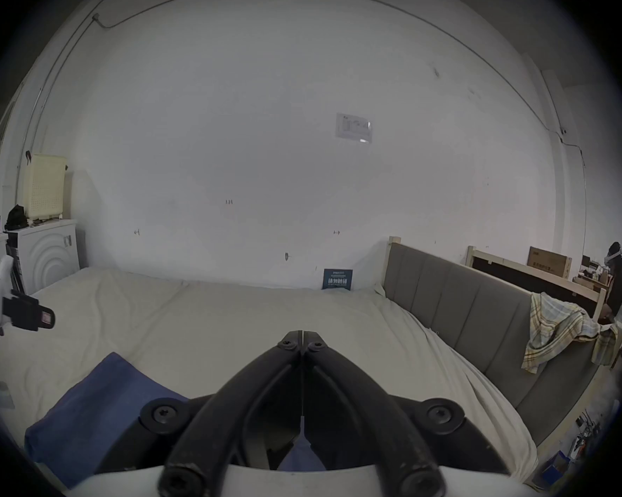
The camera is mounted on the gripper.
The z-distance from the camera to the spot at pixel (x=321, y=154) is 40.8 inches.
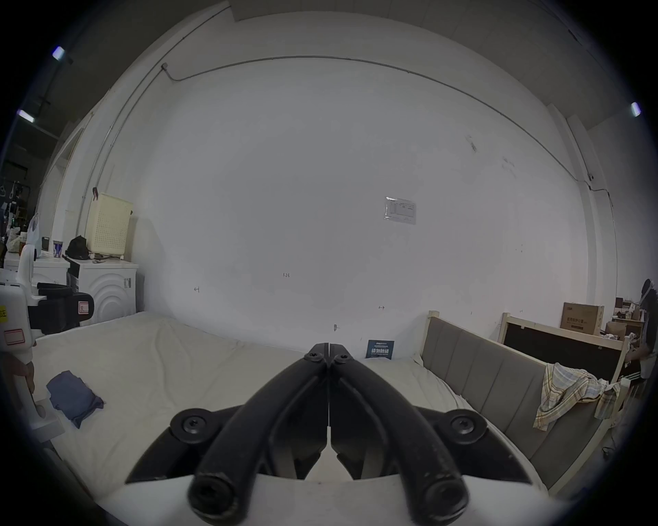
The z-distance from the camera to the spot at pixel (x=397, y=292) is 46.5 inches.
